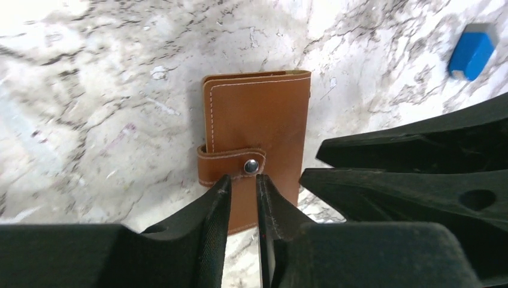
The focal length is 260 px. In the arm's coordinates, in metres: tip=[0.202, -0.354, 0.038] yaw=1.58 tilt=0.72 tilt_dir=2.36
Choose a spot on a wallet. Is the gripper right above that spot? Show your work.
Wallet: at (256, 102)
Spot straight below the gripper: (234, 171)
Error right in the image ≈ 0.016 m
Error up in the image ≈ 0.040 m
Image right, in the arm's axes = (cos(yaw), sin(yaw)) = (cos(1.58), sin(1.58)) = (-0.009, 1.000)
Image up, in the arm's axes = (-sin(yaw), cos(yaw)) = (-1.000, -0.009)
Move = error right × image right + error up × image up = 0.016 × (-0.009, 1.000) + 0.040 × (-1.000, -0.009) = (-0.040, 0.016) m
New position = tip + move = (0.202, -0.354) + (-0.040, 0.016) = (0.162, -0.338) m
Distance to move = √((-0.040)² + 0.016²) = 0.043 m
Lined up (within 0.02 m)? 0.043 ≥ 0.02, so no
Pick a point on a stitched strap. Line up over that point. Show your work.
Stitched strap: at (221, 163)
Spot straight below the gripper: (234, 171)
Error right in the image ≈ -0.008 m
Error up in the image ≈ 0.007 m
Image right, in the arm's axes = (cos(yaw), sin(yaw)) = (cos(1.58), sin(1.58)) = (-0.009, 1.000)
Image up, in the arm's axes = (-sin(yaw), cos(yaw)) = (-1.000, -0.009)
Move = error right × image right + error up × image up = -0.008 × (-0.009, 1.000) + 0.007 × (-1.000, -0.009) = (-0.007, -0.008) m
New position = tip + move = (0.202, -0.354) + (-0.007, -0.008) = (0.195, -0.362) m
Distance to move = √((-0.007)² + (-0.008)²) = 0.011 m
Lined up to begin with (within 0.02 m)? 0.011 < 0.02, so yes
